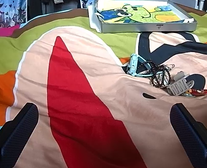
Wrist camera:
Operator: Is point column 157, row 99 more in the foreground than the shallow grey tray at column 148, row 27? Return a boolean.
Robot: True
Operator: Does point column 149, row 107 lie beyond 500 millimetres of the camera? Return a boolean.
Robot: False
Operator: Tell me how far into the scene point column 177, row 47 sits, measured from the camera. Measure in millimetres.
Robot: 438 millimetres, roughly.
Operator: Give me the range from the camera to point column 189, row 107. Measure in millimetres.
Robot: It's 275 millimetres away.
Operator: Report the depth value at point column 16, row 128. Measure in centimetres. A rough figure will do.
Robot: Roughly 8 centimetres from the viewpoint.
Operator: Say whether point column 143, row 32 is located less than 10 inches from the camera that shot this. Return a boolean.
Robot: False
